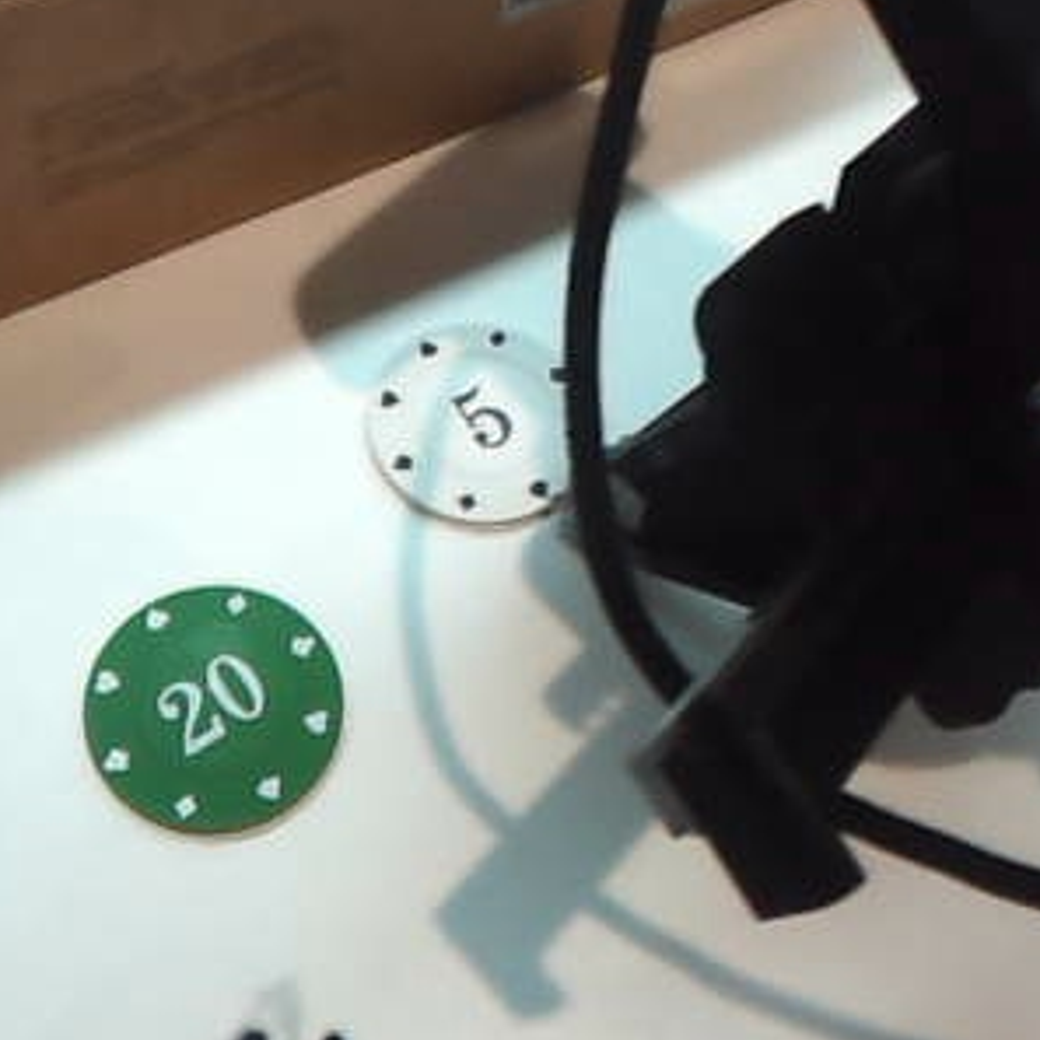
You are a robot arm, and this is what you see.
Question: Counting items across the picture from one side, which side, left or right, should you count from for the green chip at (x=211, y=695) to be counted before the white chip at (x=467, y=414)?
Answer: left

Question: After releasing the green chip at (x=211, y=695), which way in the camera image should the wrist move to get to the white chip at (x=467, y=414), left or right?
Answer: right

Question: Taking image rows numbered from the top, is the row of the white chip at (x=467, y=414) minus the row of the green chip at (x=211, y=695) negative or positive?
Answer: negative

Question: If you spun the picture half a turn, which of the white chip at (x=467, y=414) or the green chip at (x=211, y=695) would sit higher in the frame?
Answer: the green chip

